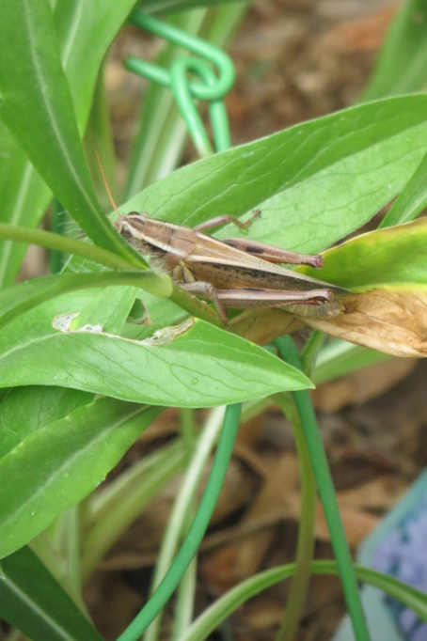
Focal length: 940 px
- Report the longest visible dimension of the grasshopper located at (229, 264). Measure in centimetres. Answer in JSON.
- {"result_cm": 3.8}
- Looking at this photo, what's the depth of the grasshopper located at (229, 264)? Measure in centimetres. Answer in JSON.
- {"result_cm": 15.4}
